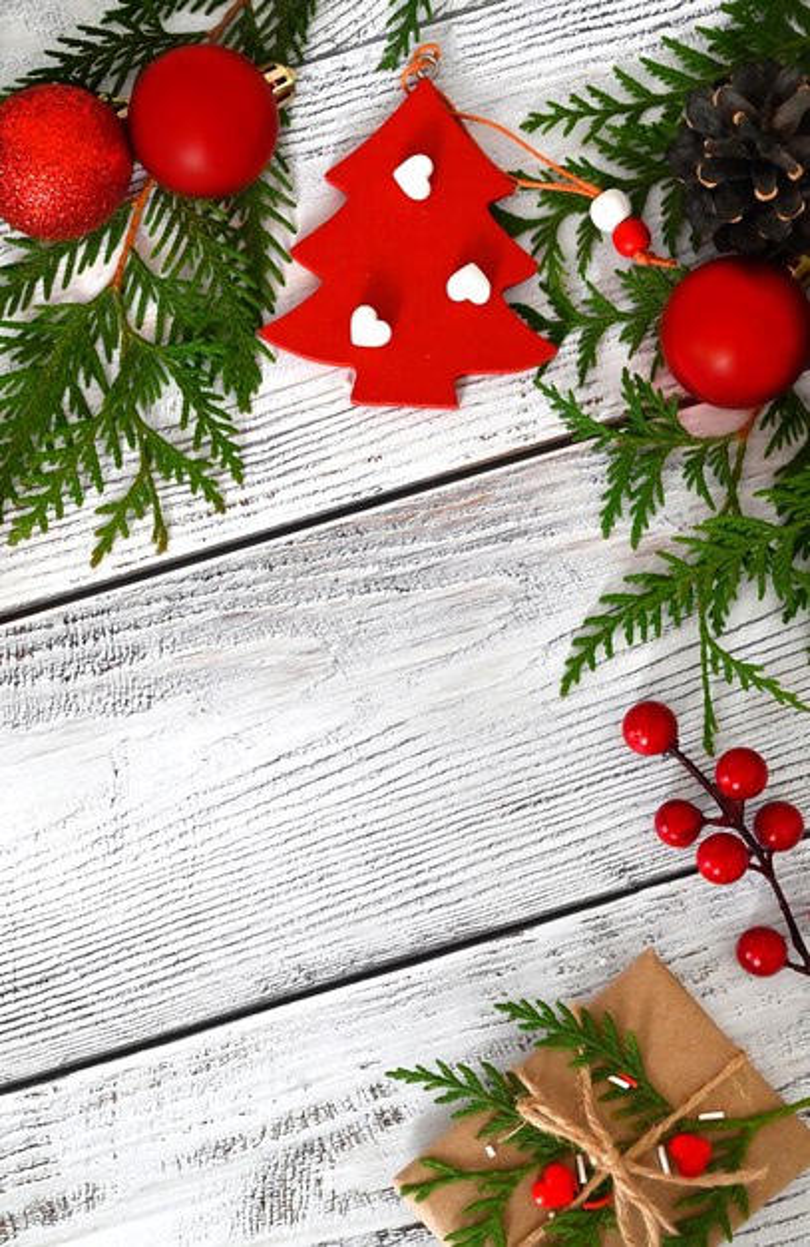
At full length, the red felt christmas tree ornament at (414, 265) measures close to 0.095 m.
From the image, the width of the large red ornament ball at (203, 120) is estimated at 0.040 m.
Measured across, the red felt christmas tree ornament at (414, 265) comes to 0.064 m.
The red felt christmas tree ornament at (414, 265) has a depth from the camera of 0.561 m.
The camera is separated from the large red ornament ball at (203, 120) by 0.536 m.
